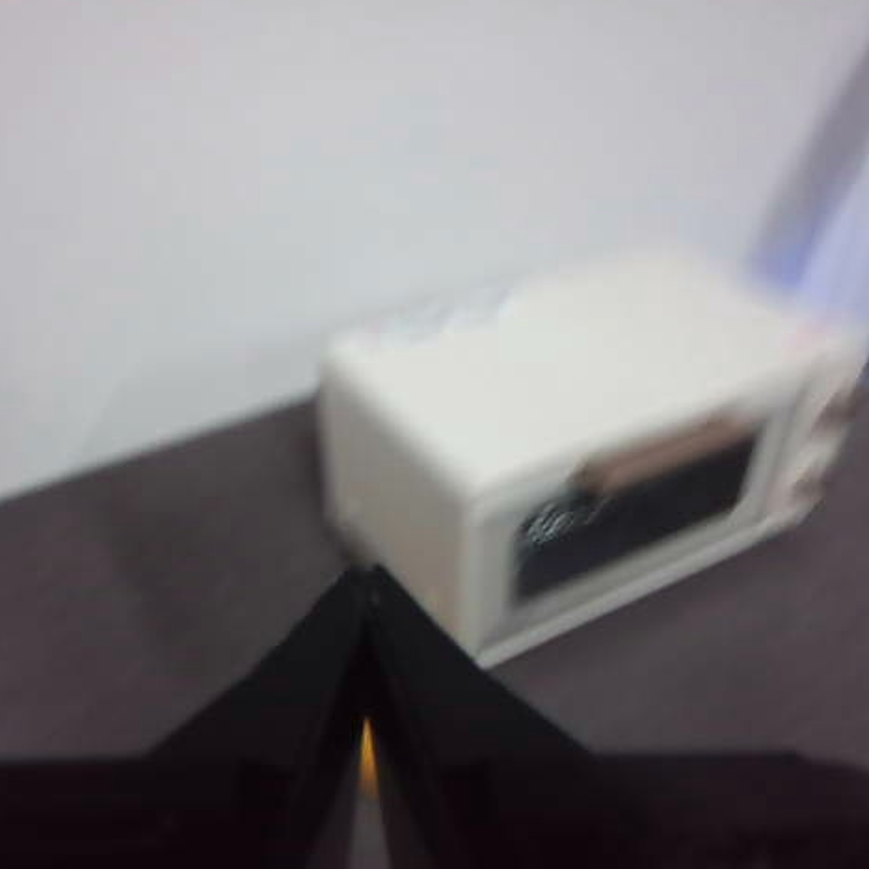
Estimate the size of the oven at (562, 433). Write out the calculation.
True span ≈ 41.5 cm
Opposite edges: (343, 536), (817, 315)
Span in pixels = √((817 - 343)² + (536 - 315)²) = 523 px
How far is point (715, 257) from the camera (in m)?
1.208
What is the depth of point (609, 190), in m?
1.024
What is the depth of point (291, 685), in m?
0.092
